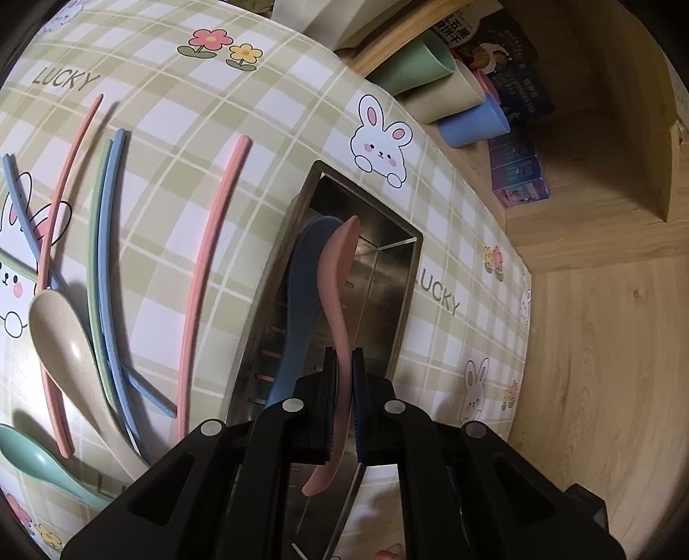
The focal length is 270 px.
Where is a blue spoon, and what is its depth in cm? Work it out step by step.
Location: (305, 309)
Endpoints: (287, 308), (321, 316)
Apparent size = √((321 - 287)² + (316 - 308)²) = 35 px
Real size ≈ 1.9 cm
Depth = focal length × real size / apparent size = 270 × 1.9 / 35 = 14.7 cm
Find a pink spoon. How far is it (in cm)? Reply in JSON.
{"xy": [336, 259], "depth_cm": 13.0}
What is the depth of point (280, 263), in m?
0.123
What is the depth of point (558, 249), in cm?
37.4
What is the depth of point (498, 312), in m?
0.353
